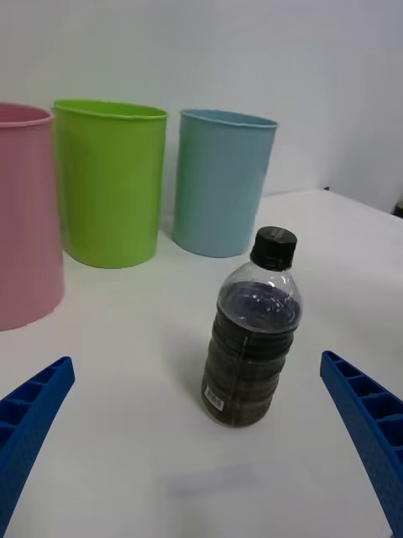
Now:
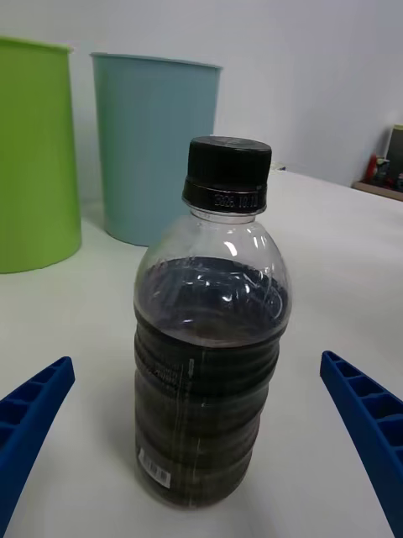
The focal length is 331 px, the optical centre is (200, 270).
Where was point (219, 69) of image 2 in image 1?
[275, 128]
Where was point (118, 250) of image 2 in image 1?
[183, 256]
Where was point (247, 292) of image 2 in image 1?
[277, 307]
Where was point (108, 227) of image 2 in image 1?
[176, 237]
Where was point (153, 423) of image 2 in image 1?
[218, 371]
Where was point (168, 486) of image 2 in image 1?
[221, 409]
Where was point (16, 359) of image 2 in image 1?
[122, 329]
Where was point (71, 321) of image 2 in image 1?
[154, 308]
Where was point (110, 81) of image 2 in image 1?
[192, 134]
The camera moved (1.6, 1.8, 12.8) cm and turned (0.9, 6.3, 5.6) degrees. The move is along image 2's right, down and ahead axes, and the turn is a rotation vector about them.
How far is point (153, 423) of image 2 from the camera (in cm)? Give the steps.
Match in image 1: (218, 371)
Lens distortion: small
Corrected for the turn = (218, 371) rotated by (-0.9, -6.3, -5.6) degrees = (192, 376)
Disparity in y = 376 - 423 = -47 px
Pixels from centre = 376 - 270 = 106 px
Depth = (focal length * move down - pixels from centre * move ahead) / disparity = (331 * 1.8 - 106 * 12.8) / (-47) = (595.8 - 1356.8) / (-47) = -761 / (-47) = 16.2 cm
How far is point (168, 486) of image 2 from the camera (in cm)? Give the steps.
Match in image 1: (221, 409)
Lens distortion: small
Corrected for the turn = (221, 409) rotated by (-0.9, -6.3, -5.6) degrees = (198, 414)
Disparity in y = 414 - 486 = -72 px
Pixels from centre = 414 - 270 = 144 px
Depth = (focal length * move down - pixels from centre * move ahead) / disparity = (331 * 1.8 - 144 * 12.8) / (-72) = (595.8 - 1843.2) / (-72) = -1247.4 / (-72) = 17.3 cm
